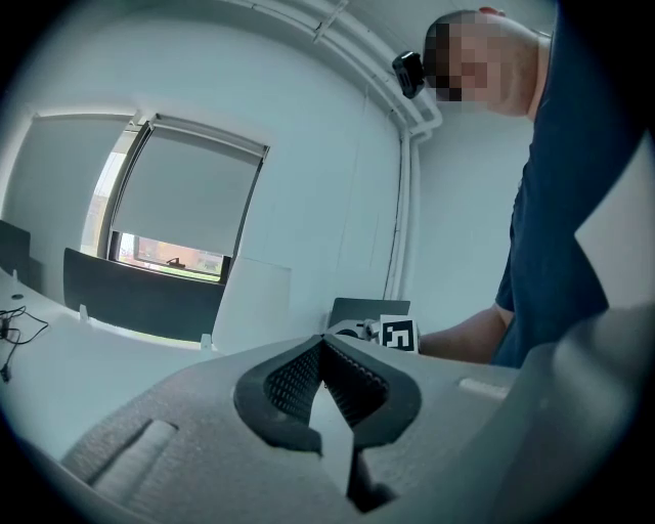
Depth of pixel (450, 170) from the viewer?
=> 1.045 m
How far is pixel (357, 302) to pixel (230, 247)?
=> 0.729 m
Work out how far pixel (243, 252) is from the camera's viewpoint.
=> 0.625 m
